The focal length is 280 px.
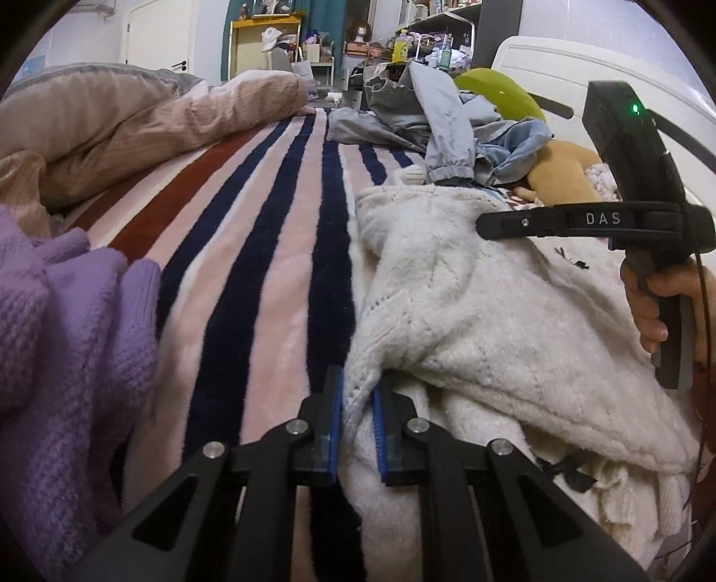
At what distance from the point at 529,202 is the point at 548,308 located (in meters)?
0.40

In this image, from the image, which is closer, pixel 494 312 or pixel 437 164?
pixel 494 312

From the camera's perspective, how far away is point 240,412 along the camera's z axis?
0.13 m

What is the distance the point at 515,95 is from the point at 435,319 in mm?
828

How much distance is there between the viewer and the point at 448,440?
0.223ft

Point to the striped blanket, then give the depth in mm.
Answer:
(268,250), 226 mm

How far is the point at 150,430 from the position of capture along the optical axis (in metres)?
0.11

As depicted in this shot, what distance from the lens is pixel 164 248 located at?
21.2 centimetres

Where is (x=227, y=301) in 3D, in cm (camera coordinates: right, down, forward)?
(-9.1, 0.0, 17.9)

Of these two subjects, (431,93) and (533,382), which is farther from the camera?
(431,93)

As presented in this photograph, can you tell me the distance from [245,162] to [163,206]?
0.17 meters

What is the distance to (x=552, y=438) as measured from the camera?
0.316 feet

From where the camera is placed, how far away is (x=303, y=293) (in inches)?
7.63

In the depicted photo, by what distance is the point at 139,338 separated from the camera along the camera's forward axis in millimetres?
104

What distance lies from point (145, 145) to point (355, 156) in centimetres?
40.3

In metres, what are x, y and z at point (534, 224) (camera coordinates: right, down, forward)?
(0.109, -0.048, 0.138)

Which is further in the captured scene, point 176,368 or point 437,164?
point 437,164

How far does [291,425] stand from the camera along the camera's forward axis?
0.08m
